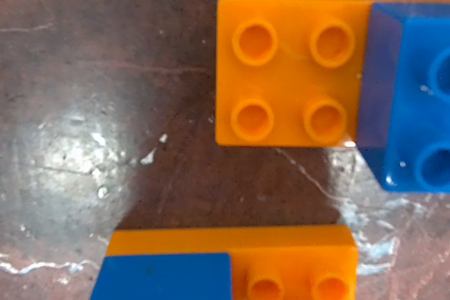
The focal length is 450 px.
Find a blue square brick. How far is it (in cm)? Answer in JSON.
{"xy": [142, 284], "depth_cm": 10.4}
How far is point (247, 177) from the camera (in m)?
0.12
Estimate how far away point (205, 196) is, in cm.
11.9
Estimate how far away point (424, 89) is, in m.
0.08
